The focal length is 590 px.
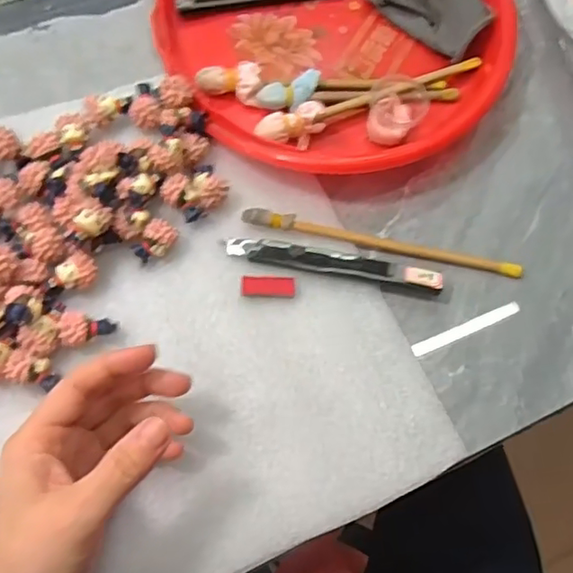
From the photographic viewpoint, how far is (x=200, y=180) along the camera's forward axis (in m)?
0.37

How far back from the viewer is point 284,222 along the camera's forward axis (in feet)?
1.24

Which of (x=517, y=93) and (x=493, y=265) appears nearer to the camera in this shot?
(x=493, y=265)

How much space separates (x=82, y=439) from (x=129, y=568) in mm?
77

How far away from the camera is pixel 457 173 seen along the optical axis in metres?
0.41

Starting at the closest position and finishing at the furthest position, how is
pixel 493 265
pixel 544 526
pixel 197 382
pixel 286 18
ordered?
pixel 197 382 → pixel 493 265 → pixel 286 18 → pixel 544 526

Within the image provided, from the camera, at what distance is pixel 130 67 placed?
431mm

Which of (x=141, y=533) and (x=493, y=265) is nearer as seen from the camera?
(x=141, y=533)

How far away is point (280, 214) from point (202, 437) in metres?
0.14

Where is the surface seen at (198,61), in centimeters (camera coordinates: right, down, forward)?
(-6.1, -15.7, 42.2)

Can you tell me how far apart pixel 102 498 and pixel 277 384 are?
0.13m

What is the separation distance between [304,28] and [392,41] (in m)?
0.07

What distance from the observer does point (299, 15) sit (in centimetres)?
44.4

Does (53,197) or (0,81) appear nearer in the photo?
(53,197)

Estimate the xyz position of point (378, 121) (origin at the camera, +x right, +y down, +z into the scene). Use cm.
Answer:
(6.3, -11.1, 40.3)

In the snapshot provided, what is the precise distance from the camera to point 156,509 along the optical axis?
0.32 m

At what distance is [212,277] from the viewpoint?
0.37m

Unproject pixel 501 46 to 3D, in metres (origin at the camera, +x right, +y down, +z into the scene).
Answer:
(0.152, -0.168, 0.419)

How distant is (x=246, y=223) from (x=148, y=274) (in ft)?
0.23

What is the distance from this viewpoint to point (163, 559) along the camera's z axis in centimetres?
30.9

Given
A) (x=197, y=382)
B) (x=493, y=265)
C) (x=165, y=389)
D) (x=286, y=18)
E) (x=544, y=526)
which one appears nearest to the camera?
(x=165, y=389)

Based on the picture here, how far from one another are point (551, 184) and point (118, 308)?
306 millimetres

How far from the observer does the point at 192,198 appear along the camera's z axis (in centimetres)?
37.3
